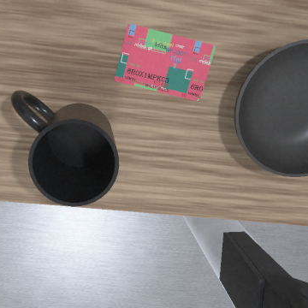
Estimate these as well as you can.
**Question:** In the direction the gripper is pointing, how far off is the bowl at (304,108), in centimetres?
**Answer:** Something like 25.3 centimetres.

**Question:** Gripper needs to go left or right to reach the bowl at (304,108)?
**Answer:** right

